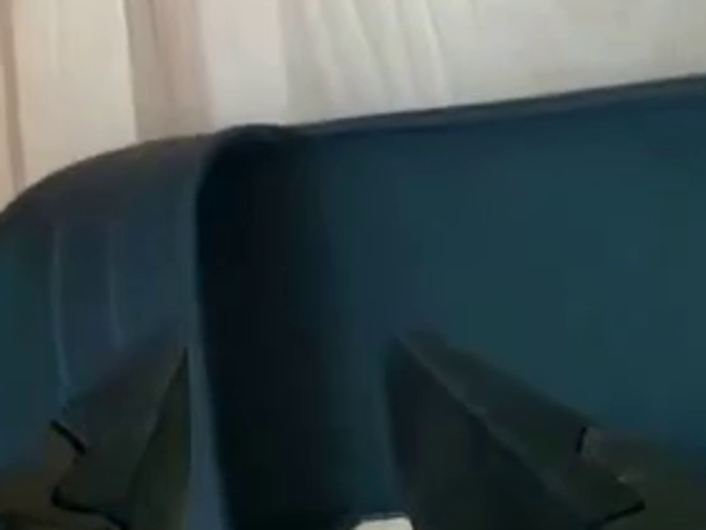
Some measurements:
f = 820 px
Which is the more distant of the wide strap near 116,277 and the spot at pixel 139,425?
the wide strap near 116,277
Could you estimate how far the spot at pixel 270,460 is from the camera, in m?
0.197 m
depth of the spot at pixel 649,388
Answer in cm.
18.2 cm
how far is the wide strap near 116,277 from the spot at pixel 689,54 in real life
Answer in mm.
132 mm
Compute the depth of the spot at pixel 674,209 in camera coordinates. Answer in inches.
6.9 in
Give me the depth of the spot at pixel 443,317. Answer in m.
0.191 m
